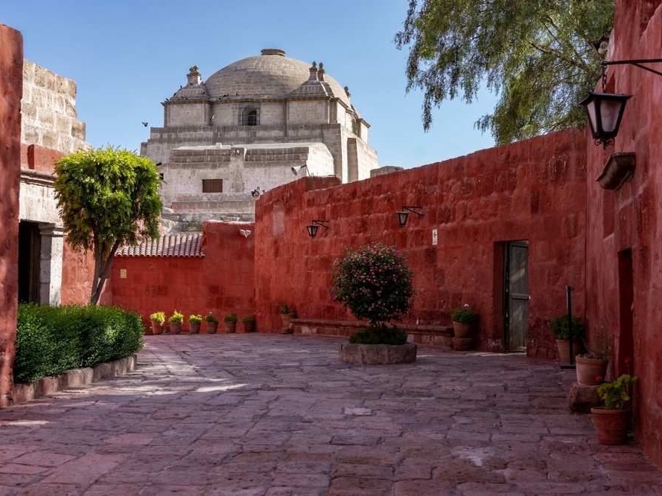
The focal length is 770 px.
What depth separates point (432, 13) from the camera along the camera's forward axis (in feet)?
49.9

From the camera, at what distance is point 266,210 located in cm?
1944

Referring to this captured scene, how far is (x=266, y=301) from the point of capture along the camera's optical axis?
1907cm

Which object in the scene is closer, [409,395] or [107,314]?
[409,395]

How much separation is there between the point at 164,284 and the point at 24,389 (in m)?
13.5

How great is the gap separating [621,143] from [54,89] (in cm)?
940

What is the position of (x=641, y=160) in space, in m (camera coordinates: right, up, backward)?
(2.19, 0.62, -5.36)

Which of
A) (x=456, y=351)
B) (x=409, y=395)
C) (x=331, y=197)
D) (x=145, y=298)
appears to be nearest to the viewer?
(x=409, y=395)

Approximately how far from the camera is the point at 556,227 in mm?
10510

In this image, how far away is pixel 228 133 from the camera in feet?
141

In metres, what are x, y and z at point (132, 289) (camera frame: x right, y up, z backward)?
(-5.22, -1.10, -20.30)

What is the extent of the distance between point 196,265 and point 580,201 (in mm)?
12556

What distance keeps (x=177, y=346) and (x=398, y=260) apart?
5153 millimetres

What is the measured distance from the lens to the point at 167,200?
37102 mm

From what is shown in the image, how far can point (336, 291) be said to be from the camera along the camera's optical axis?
10735mm

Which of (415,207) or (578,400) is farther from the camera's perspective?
(415,207)

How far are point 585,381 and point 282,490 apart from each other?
10.8 ft

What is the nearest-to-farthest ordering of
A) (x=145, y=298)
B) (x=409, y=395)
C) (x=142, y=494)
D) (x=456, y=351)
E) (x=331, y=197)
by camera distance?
1. (x=142, y=494)
2. (x=409, y=395)
3. (x=456, y=351)
4. (x=331, y=197)
5. (x=145, y=298)

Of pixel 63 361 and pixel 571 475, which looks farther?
pixel 63 361

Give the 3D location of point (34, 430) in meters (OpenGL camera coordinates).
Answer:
(-2.20, -1.36, -5.72)

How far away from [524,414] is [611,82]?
3.55 meters

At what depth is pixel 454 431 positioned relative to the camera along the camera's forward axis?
574cm

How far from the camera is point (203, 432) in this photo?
5.73 meters
